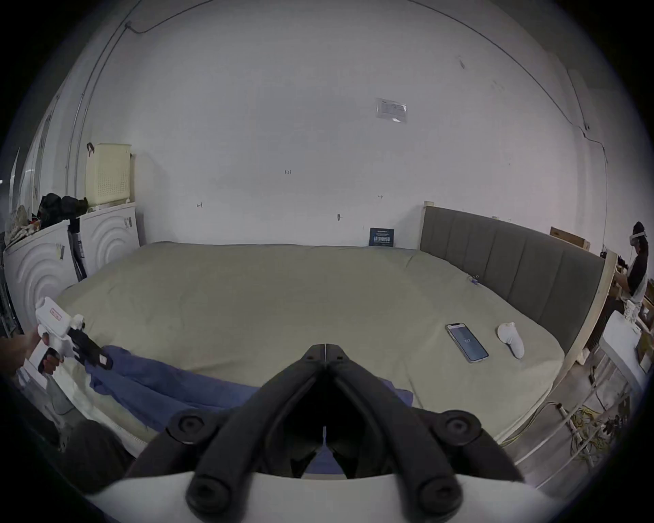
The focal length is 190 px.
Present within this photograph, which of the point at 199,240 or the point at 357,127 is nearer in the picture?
the point at 357,127

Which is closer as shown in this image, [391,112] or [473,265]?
[473,265]

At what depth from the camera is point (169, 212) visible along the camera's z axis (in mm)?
1117

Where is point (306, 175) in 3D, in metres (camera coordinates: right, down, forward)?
(-0.132, -0.548, 1.146)

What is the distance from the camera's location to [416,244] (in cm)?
135.3

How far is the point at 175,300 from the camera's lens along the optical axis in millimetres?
490

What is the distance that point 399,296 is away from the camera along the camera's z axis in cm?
62.7

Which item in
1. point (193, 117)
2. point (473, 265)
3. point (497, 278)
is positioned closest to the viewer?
point (497, 278)

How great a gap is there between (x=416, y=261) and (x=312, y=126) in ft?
3.381

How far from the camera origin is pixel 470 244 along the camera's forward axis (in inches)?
29.35

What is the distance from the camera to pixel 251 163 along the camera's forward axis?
1084 mm

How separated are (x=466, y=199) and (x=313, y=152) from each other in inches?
49.10

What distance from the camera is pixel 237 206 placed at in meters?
1.166

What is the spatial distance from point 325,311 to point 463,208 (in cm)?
146.0

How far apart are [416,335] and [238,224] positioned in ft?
3.968

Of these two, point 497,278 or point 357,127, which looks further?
point 357,127

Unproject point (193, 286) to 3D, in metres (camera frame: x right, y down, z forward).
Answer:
(-0.484, 0.089, 0.590)

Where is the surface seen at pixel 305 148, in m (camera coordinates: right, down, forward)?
(-0.136, -0.717, 1.087)

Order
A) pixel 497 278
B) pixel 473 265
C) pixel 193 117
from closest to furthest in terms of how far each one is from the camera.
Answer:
pixel 497 278, pixel 473 265, pixel 193 117

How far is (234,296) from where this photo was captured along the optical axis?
571mm

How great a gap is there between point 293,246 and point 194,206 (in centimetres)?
78.8

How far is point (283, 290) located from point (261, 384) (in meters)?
0.364

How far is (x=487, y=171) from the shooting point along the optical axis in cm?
118.6
